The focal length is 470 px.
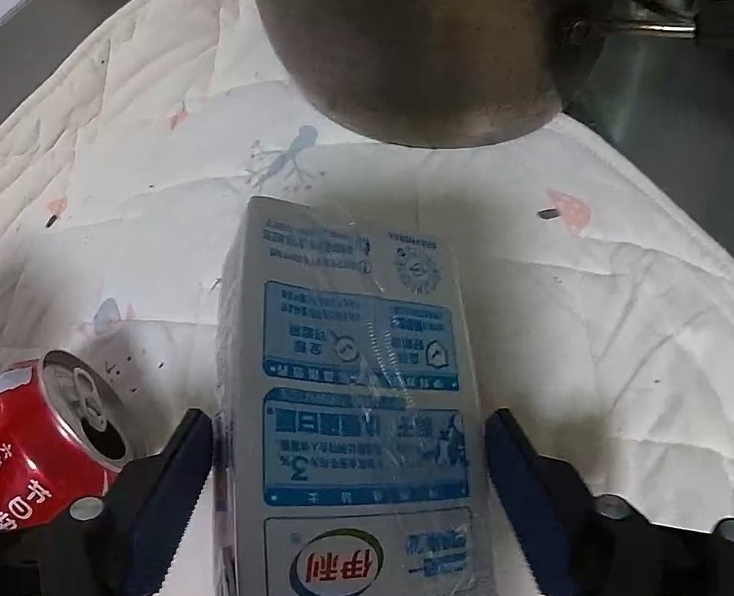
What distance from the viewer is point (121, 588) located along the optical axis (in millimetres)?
57

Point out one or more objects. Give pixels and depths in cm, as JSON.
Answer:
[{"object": "steel pot", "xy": [423, 48], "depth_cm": 15.3}, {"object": "blue-and-white milk carton", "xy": [353, 410], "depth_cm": 10.3}]

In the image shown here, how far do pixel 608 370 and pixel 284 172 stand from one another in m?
0.164

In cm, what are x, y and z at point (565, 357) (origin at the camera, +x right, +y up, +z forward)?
(6.8, -2.0, 14.9)

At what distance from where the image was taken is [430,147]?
0.667ft

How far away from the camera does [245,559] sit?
0.082m

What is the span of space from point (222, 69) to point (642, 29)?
246 mm

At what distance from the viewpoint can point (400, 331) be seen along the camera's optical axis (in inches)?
4.61

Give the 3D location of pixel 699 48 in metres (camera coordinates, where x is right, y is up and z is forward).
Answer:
(0.231, 0.170, 0.225)

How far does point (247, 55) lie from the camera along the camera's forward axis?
10.68 inches

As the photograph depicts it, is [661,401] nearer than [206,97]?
Yes

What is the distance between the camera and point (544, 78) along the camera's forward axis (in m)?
0.167

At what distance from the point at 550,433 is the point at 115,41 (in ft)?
1.064

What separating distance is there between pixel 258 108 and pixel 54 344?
16.9 centimetres

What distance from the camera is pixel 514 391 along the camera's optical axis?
14.8 cm

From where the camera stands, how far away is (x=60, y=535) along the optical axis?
0.060m

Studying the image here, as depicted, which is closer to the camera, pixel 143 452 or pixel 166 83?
pixel 143 452
